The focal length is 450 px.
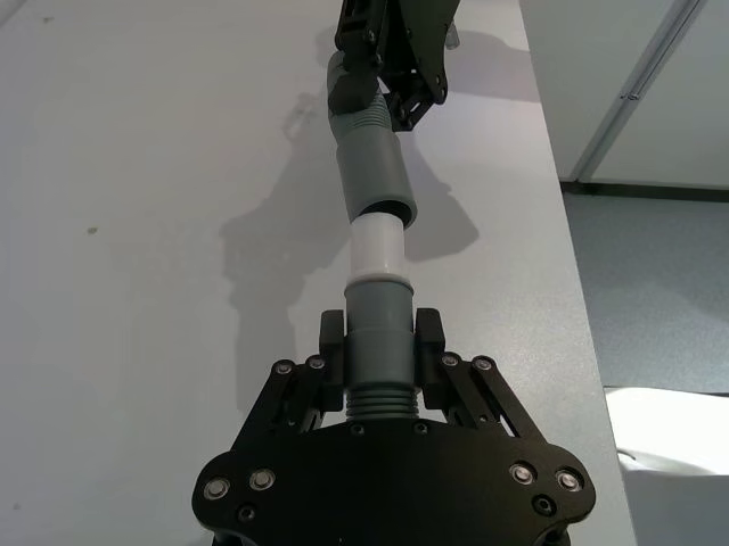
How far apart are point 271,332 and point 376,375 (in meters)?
0.105

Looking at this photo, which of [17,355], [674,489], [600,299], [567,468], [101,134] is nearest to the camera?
[567,468]

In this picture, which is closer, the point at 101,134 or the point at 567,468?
the point at 567,468

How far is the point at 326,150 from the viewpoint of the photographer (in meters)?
0.315

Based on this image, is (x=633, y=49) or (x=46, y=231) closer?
(x=46, y=231)

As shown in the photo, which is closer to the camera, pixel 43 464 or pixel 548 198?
pixel 43 464

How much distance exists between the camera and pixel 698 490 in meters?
0.684

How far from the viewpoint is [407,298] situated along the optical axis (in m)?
0.170

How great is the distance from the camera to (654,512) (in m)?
0.669

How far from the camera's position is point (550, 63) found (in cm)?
106.3

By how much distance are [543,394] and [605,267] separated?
127.5cm

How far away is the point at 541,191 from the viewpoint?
1.037 feet

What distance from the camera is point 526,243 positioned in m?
0.291

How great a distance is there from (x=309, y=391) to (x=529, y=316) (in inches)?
6.55

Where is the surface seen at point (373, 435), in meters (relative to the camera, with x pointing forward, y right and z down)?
(0.122, 0.003, 0.044)

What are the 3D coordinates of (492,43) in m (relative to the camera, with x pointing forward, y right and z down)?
(0.404, 0.117, -0.210)

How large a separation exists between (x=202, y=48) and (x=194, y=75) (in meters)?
0.036

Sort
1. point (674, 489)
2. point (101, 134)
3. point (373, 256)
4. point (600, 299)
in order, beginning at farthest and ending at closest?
point (600, 299)
point (674, 489)
point (101, 134)
point (373, 256)

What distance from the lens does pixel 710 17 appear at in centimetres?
94.0

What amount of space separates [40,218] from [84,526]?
0.174 m

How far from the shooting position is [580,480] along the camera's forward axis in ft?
0.366

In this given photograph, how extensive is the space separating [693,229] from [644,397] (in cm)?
97.4

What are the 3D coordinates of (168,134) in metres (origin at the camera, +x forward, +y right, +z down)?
(0.309, -0.136, -0.097)
